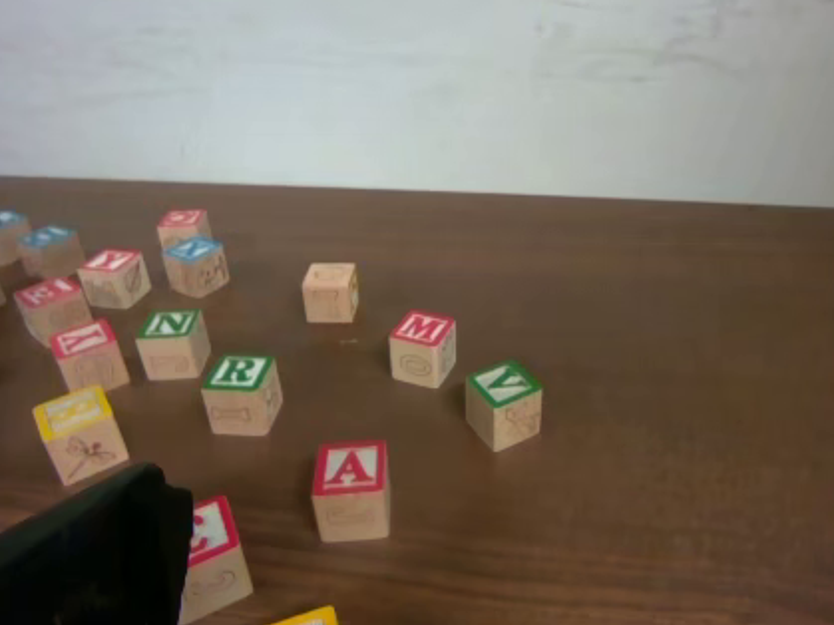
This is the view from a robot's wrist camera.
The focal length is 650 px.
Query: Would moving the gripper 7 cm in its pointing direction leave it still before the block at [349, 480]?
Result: Yes.
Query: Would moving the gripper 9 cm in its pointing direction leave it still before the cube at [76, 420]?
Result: Yes.
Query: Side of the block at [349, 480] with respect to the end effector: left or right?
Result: Left.
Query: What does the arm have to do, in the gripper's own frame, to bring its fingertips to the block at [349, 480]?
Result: Left: 6.1 cm, down: 12.8 cm and forward: 14.2 cm.
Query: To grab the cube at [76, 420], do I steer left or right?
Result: Left.
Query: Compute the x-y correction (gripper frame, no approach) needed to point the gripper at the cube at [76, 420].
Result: Left: 19.9 cm and down: 12.4 cm.
